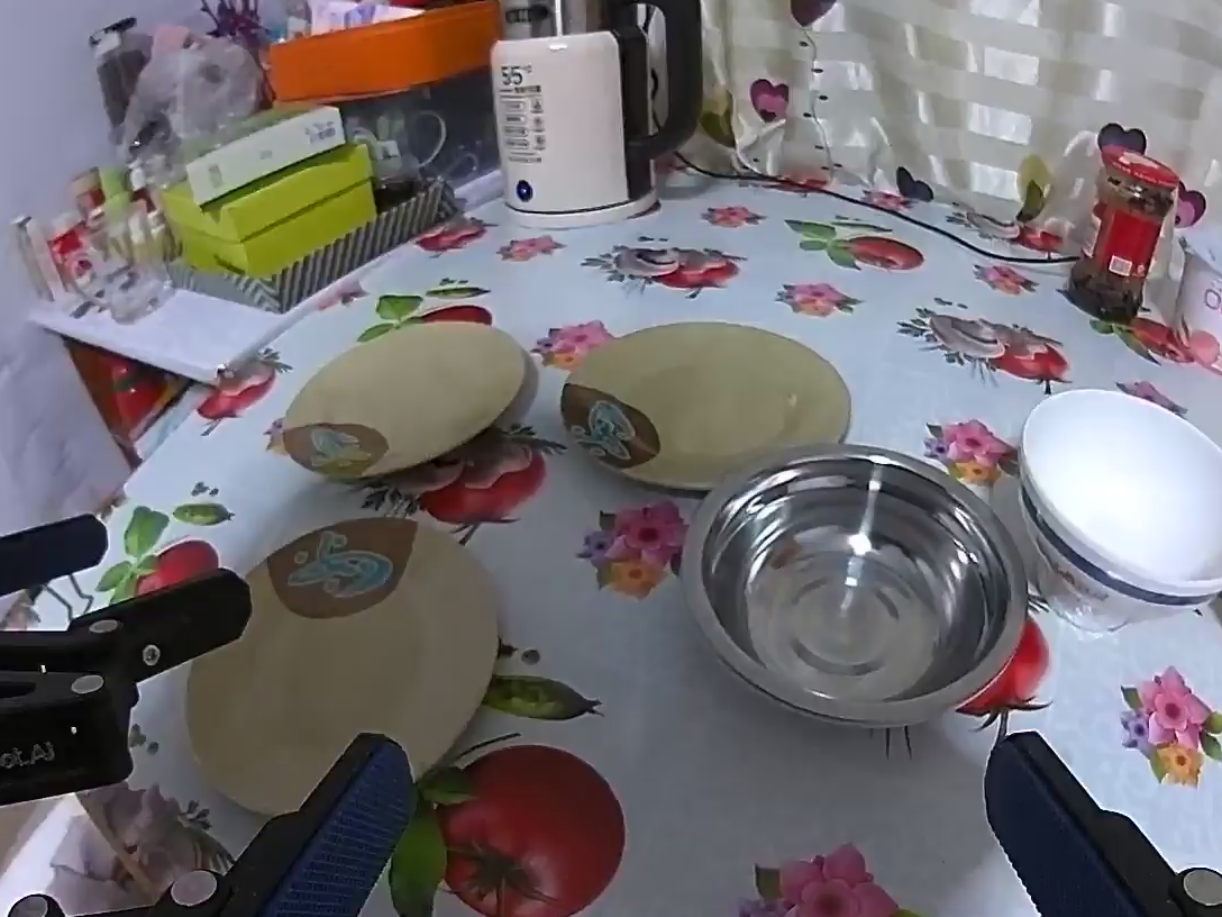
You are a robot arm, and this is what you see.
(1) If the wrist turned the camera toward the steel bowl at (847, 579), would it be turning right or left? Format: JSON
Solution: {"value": "right"}
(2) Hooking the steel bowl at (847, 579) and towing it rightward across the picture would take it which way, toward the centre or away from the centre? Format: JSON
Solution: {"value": "away from the centre"}
